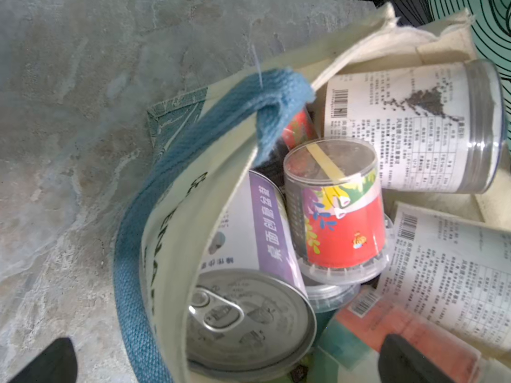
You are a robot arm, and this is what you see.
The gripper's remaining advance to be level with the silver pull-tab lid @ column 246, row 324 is four centimetres.
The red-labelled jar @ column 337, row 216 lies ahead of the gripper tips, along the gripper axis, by nine centimetres.
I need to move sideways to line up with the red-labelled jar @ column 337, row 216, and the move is six centimetres to the right.
